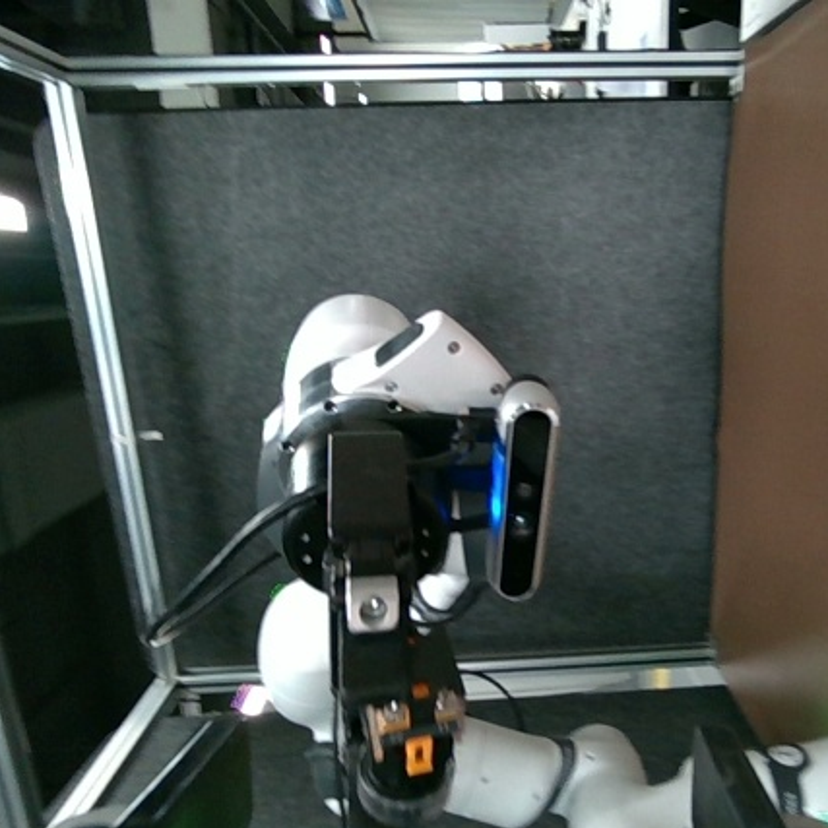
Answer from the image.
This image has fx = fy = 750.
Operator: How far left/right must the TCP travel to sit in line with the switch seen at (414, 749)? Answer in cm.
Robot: Left: 2.8 centimetres.
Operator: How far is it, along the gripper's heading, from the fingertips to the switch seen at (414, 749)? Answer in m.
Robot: 0.088 metres.
